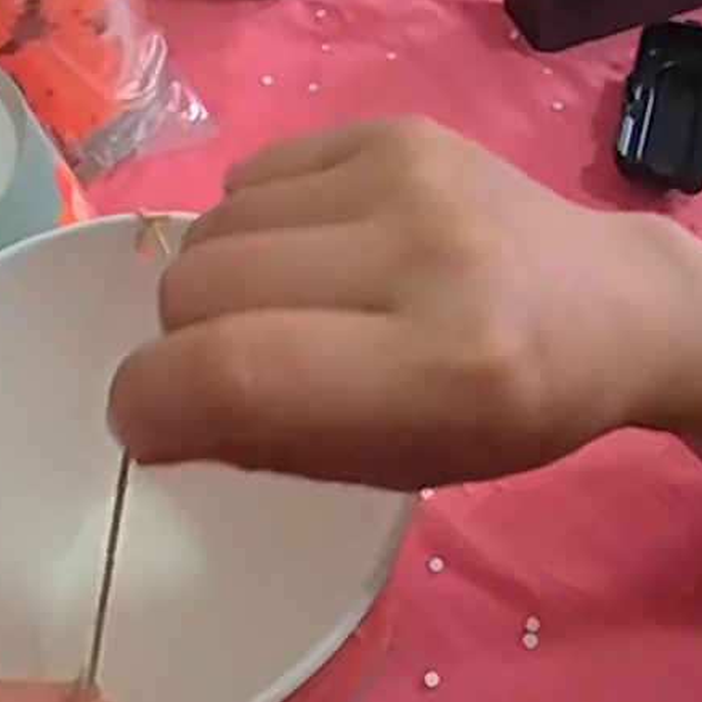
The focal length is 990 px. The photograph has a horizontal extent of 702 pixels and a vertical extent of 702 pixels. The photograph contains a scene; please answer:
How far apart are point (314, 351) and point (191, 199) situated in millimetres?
380

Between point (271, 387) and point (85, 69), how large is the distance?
0.373 meters

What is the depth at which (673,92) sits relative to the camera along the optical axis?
50.9 centimetres

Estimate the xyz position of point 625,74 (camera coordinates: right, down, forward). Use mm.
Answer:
(152, -154, 530)

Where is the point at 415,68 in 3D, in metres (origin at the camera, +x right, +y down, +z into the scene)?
(0.037, -0.160, 0.552)

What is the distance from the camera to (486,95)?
1.749ft

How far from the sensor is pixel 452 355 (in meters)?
0.160

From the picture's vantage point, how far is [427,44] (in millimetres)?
560

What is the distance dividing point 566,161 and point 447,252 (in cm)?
36.6

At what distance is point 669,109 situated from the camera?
19.92 inches

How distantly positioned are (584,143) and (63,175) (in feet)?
0.864

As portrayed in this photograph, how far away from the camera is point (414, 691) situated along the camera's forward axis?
1.200 feet

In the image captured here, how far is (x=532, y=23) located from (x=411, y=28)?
71mm

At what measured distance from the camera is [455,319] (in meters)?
0.162

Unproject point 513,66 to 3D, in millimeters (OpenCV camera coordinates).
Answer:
(92, -161, 544)

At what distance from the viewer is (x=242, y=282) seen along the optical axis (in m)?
0.168

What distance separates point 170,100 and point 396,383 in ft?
1.392

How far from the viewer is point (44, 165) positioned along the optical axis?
37.3cm
